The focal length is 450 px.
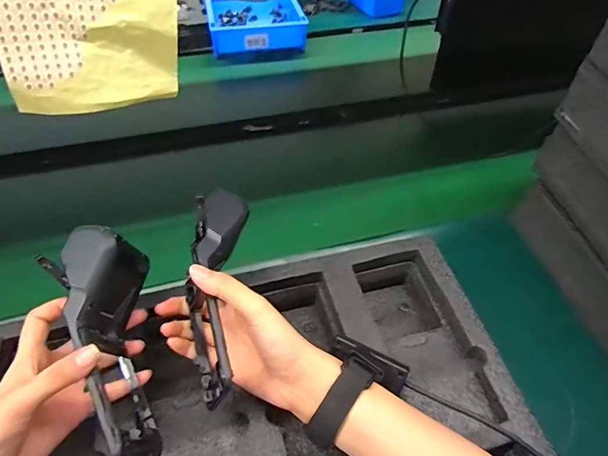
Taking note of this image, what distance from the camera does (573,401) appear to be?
1.579 feet

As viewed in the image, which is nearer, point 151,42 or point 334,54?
point 151,42

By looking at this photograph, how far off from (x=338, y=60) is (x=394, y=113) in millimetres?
257

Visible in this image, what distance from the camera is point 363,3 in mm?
1123

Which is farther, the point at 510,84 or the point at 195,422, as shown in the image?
the point at 510,84

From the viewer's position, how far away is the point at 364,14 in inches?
44.22

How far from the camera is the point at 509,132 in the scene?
3.092 ft

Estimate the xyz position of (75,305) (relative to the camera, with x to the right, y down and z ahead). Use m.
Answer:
(-0.173, 0.059, 0.340)

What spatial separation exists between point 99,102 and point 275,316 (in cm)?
22.5

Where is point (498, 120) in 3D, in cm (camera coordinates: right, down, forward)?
(40.5, -22.3, 92.4)

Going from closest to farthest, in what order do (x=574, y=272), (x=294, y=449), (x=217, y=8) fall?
(x=294, y=449)
(x=574, y=272)
(x=217, y=8)

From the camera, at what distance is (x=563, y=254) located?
1.900 feet

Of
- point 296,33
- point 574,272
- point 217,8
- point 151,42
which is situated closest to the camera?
point 151,42

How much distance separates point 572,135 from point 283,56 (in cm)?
66.9

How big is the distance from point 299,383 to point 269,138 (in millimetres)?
562

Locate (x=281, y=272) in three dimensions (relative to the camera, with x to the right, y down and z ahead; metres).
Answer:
(-0.023, 0.048, 0.480)

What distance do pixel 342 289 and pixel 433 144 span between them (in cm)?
59.3

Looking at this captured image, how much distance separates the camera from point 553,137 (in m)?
0.552

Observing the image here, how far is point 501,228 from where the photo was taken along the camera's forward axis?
2.094ft

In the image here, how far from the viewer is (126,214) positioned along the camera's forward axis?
795 mm

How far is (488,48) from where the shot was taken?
0.812 m

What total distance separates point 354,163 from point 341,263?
475 millimetres
